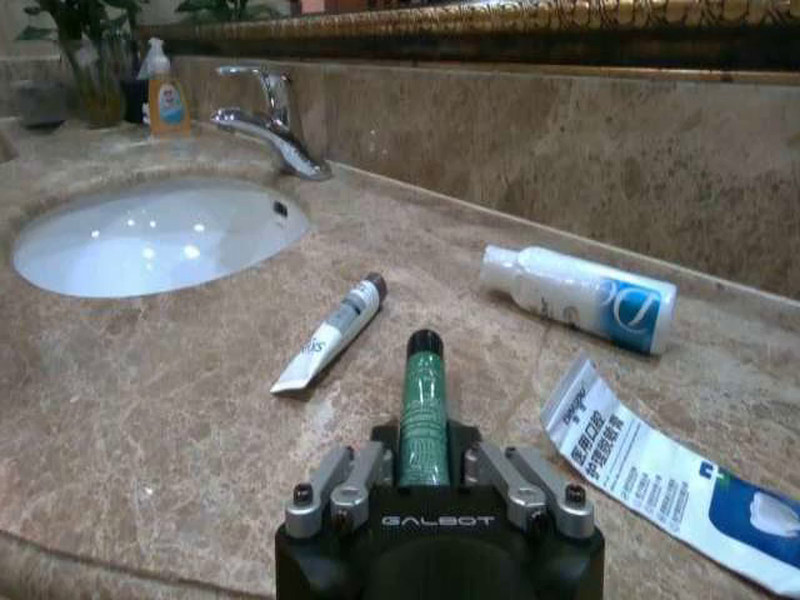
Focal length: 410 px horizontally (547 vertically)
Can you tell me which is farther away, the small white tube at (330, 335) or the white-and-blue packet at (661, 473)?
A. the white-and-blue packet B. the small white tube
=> B. the small white tube
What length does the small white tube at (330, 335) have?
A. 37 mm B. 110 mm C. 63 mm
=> B. 110 mm
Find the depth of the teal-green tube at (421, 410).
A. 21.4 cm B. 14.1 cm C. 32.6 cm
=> A. 21.4 cm
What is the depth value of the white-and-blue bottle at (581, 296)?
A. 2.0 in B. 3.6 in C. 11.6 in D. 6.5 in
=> C. 11.6 in
